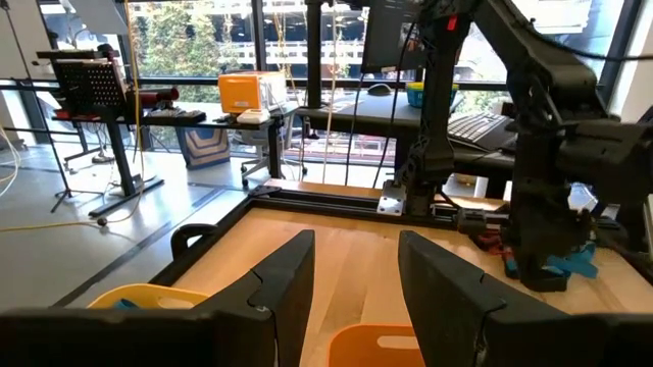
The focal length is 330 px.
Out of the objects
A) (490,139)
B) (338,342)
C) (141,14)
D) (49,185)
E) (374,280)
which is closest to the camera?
(338,342)

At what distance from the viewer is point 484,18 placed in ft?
1.50

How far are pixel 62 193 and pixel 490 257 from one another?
346.3 centimetres

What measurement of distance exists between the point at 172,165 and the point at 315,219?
3314 mm

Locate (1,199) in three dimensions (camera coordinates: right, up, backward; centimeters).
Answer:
(-278.7, -10.6, -278.3)

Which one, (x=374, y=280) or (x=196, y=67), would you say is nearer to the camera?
(x=374, y=280)

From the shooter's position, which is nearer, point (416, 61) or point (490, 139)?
point (490, 139)

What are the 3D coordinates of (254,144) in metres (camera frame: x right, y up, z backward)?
(-0.726, 0.414, -3.204)

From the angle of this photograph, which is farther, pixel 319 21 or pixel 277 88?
pixel 277 88

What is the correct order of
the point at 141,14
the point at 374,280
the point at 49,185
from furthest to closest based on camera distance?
the point at 141,14 → the point at 49,185 → the point at 374,280

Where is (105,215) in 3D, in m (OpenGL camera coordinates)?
(-1.727, -0.222, -2.525)

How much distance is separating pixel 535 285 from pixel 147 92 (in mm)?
2606

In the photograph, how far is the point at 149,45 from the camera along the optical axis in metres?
3.44

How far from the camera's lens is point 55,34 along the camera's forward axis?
297.3cm

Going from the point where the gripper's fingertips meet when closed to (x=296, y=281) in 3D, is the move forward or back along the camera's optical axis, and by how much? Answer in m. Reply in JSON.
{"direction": "back", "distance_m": 0.035}

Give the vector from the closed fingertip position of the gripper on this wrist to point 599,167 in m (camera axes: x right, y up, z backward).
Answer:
(0.254, 0.038, -0.210)

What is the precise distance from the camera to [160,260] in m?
2.00

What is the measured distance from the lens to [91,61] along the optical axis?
1983 mm

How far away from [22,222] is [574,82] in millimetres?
3295

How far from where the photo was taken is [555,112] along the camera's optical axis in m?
0.35

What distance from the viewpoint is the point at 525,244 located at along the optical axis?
410mm

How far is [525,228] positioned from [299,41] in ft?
10.56

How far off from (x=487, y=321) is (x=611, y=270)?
0.65 m

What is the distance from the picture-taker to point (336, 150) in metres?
3.06

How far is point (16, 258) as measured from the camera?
2.02 meters

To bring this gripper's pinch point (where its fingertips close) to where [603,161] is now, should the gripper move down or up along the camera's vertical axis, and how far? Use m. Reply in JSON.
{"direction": "up", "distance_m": 0.044}

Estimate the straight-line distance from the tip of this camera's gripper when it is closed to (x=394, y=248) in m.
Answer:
0.50
